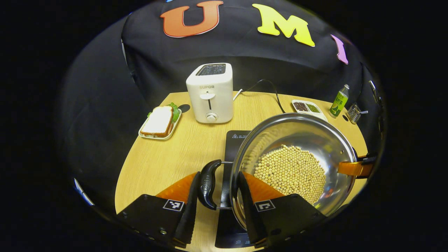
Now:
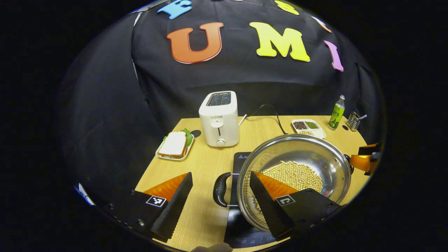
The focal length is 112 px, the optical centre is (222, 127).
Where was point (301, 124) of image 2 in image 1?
[302, 105]
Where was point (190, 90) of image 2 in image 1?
[180, 63]
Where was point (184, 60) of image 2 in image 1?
[176, 34]
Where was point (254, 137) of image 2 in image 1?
[250, 114]
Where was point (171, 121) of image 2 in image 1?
[158, 97]
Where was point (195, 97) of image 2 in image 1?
[185, 70]
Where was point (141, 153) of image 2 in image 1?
[129, 134]
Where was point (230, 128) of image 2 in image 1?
[222, 102]
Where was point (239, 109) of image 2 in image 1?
[234, 82]
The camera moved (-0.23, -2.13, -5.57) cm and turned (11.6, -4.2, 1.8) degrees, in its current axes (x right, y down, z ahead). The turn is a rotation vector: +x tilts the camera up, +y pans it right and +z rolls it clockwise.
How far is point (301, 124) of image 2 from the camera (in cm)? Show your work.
Same point in image 1: (302, 105)
Lens distortion: too large to triangulate
Estimated depth ~ 42.2 cm
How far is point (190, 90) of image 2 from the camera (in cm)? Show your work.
Same point in image 1: (180, 63)
Lens distortion: too large to triangulate
Estimated depth ~ 57.8 cm
